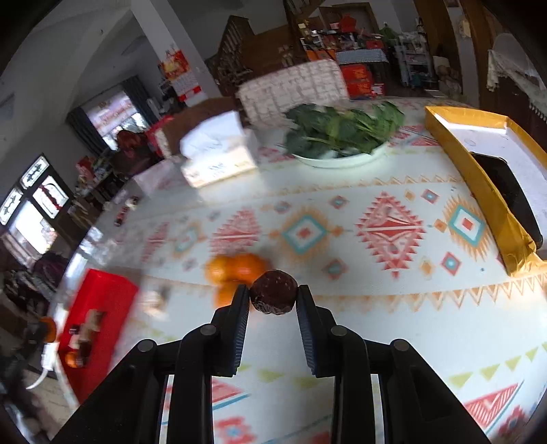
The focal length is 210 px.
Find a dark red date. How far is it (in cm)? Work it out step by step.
Pixel: (274, 296)
Opposite edges: (250, 286), (295, 297)
Apparent span = √((295 - 250)² + (297 - 286)²) = 46 px
Physical span ≈ 2.6 cm
Depth = focal length × physical span / apparent span = 210 × 2.6 / 46 = 11.9 cm
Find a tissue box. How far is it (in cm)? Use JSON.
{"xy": [221, 157], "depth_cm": 33.9}
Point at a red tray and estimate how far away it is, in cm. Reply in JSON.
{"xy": [103, 301], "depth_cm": 28.9}
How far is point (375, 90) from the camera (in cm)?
172.4
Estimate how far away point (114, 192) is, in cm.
313.5
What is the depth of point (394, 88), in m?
2.28
